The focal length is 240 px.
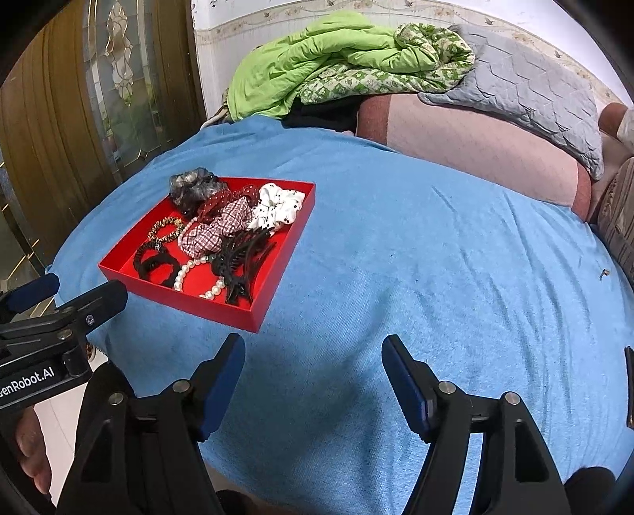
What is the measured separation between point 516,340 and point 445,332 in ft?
0.315

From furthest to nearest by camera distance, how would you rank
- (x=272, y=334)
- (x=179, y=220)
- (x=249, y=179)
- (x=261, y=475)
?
(x=249, y=179)
(x=179, y=220)
(x=272, y=334)
(x=261, y=475)

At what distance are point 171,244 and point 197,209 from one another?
0.065 m

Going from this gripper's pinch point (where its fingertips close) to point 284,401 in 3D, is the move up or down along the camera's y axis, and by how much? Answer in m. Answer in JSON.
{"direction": "down", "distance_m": 0.065}

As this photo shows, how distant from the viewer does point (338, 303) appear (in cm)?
23.7

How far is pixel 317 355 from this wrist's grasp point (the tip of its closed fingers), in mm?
77

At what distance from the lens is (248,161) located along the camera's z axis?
500 millimetres

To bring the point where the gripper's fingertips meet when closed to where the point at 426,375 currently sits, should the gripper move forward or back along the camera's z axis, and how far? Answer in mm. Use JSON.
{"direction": "back", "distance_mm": 51}

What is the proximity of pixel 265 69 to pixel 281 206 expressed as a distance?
2.195 feet

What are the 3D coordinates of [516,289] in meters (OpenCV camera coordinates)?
(0.271, 0.023, 0.237)

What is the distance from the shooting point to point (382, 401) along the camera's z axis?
0.165 meters

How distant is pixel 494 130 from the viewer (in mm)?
431

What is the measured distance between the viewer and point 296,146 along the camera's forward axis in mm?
559

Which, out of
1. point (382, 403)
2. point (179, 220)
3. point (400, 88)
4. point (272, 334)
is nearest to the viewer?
point (382, 403)

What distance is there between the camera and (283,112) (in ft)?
2.207

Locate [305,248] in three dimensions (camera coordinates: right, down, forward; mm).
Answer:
(-9, -28, 295)

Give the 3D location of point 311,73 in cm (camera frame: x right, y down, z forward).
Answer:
(-0.5, -64.2, 59.1)

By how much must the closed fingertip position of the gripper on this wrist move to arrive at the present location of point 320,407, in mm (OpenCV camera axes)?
(5, 67, 37)

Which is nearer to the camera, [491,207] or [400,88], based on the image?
[491,207]

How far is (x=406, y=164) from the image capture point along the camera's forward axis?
1.647ft

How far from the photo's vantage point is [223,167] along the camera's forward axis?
1.574 feet

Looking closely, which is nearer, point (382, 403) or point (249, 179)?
point (382, 403)

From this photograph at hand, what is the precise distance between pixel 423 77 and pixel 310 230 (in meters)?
0.581

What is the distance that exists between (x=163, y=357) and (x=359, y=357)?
0.187 m

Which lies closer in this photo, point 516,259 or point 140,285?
point 140,285

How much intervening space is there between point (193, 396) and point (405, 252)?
282mm

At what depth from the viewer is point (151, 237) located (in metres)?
0.296
